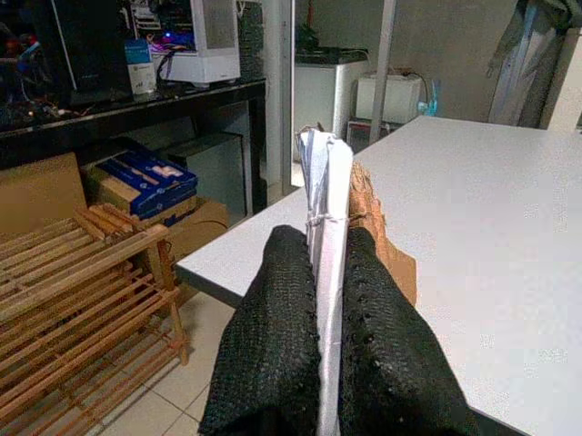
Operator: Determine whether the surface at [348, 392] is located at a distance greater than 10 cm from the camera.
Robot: No.
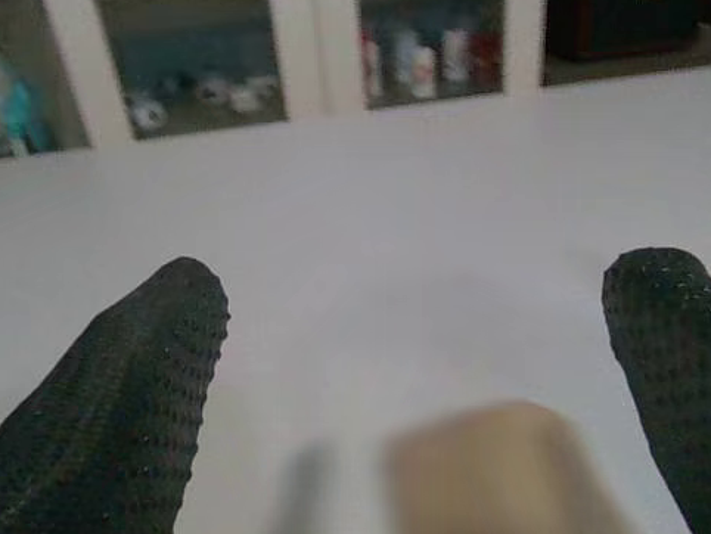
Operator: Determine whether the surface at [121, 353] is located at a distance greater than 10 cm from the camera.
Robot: No.
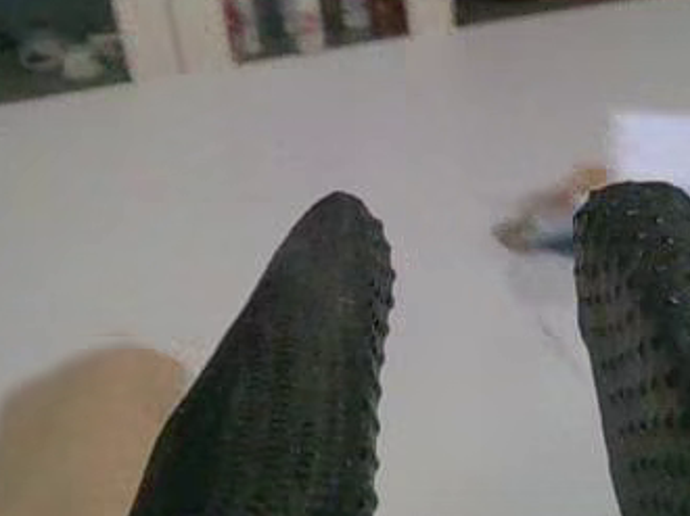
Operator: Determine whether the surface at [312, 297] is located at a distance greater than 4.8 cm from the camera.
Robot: Yes.
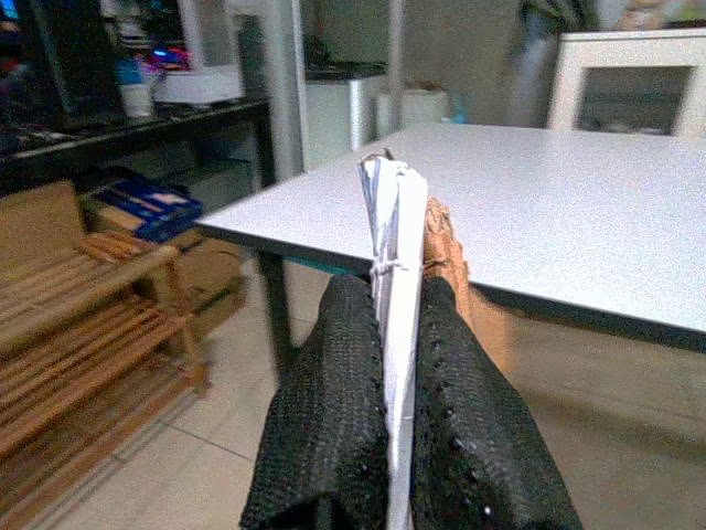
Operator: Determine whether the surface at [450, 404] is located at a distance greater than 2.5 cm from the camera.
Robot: Yes.
